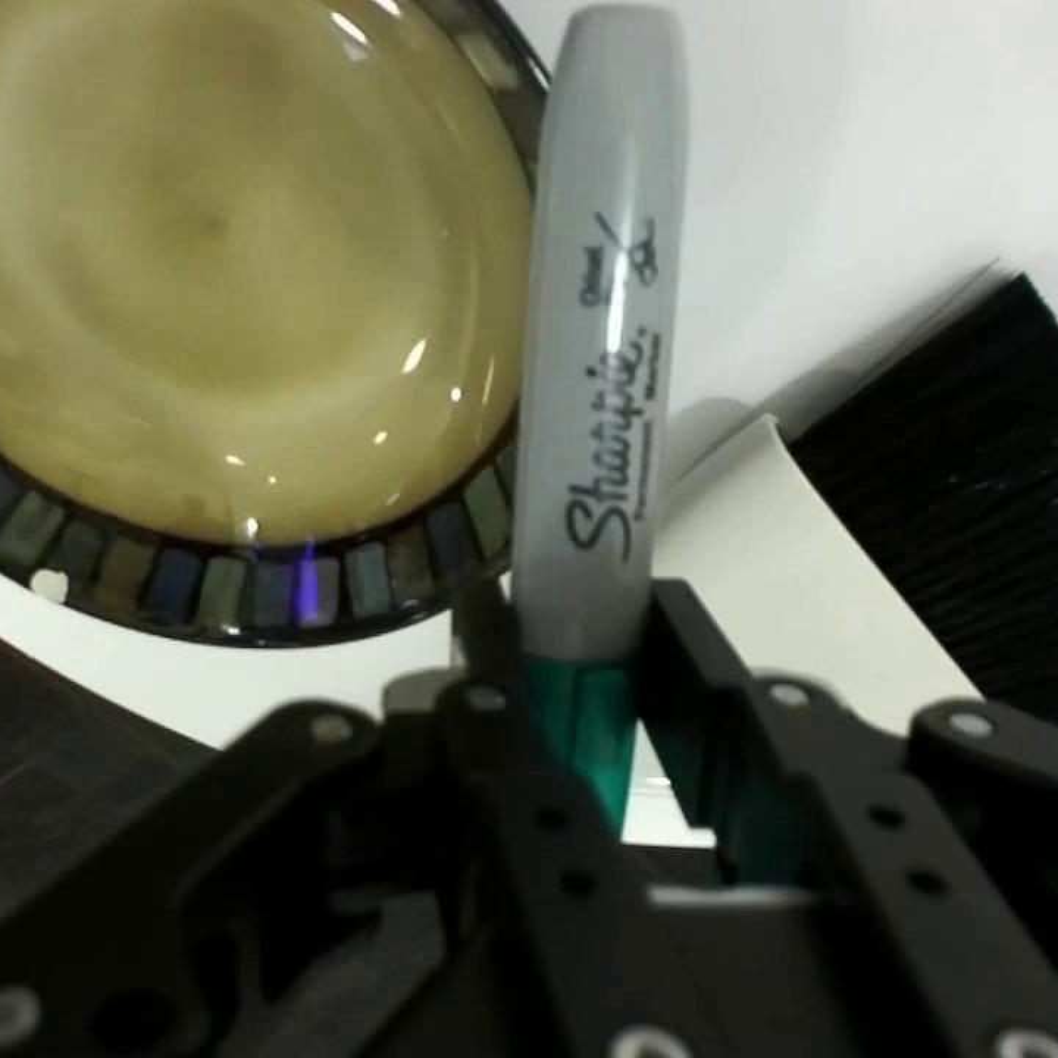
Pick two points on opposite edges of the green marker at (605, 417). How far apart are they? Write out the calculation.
Real size ≈ 2.0 cm
Edge pixels: (520, 412), (663, 422)
Apparent size = √((663 - 520)² + (422 - 412)²) = 143 px
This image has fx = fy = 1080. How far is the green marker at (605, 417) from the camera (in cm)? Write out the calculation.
Distance = focal length · real size / apparent size = 1080 · 2.0 / 143 = 15.1 cm
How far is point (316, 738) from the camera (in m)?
0.118
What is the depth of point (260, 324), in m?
0.285
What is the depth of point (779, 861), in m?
0.108
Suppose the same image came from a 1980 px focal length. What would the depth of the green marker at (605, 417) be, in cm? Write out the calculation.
Distance = focal length · real size / apparent size = 1980 · 2.0 / 143 = 27.7 cm
